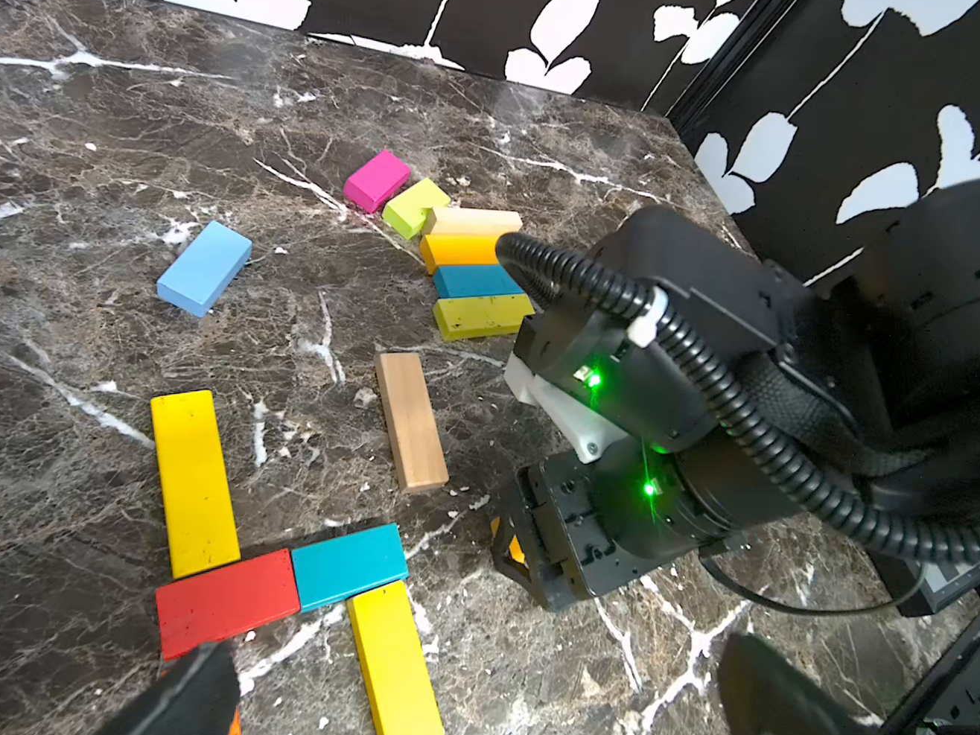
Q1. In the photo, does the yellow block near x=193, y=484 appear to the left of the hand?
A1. Yes.

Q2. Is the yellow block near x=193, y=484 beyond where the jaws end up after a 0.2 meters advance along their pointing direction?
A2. No.

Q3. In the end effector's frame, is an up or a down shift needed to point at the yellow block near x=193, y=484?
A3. Down.

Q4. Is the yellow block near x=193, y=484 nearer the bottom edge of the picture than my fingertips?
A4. No.

